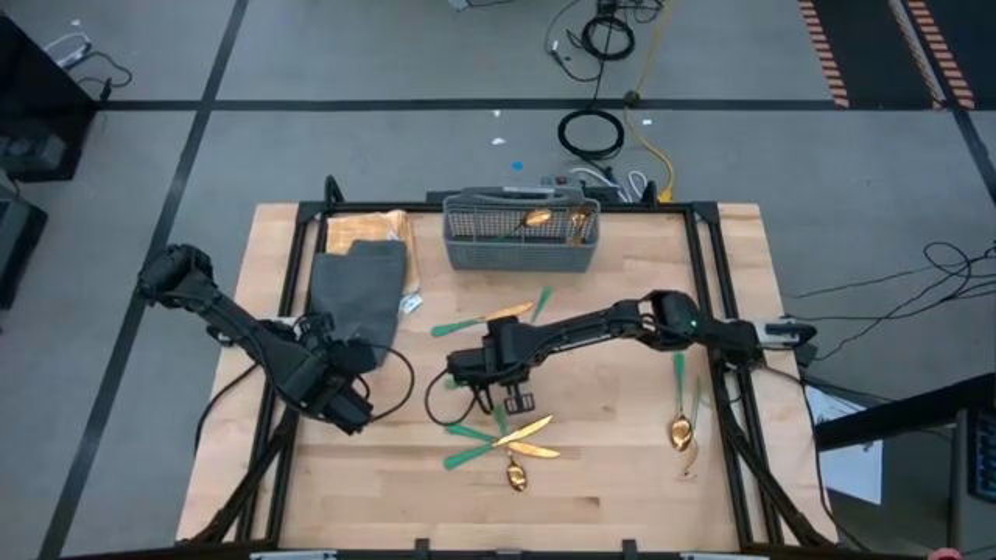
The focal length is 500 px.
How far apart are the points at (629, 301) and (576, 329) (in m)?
0.086
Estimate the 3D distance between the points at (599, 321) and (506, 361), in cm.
15.3
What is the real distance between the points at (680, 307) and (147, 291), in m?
0.748
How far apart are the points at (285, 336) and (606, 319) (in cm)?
57.9
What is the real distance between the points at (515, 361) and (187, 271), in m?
0.489
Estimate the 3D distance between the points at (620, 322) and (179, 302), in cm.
59.1
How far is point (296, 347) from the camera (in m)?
0.665
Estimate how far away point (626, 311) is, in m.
0.707
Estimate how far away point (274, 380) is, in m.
0.648
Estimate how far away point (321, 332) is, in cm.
82.6
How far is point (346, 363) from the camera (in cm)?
80.3
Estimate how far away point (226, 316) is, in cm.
65.2
